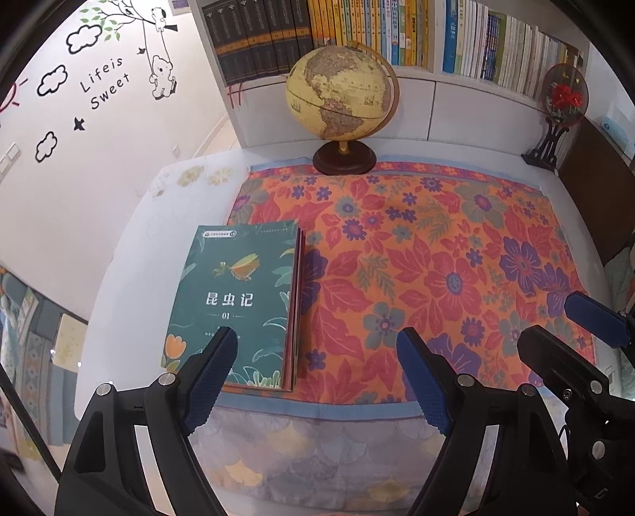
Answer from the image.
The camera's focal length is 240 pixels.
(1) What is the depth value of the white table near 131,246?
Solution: ~468mm
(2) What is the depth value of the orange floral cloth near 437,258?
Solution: ~344mm
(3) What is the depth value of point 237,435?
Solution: ~252mm
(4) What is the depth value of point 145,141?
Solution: ~1254mm
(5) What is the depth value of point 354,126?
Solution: ~349mm
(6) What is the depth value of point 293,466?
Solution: ~227mm
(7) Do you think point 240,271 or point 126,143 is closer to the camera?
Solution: point 240,271
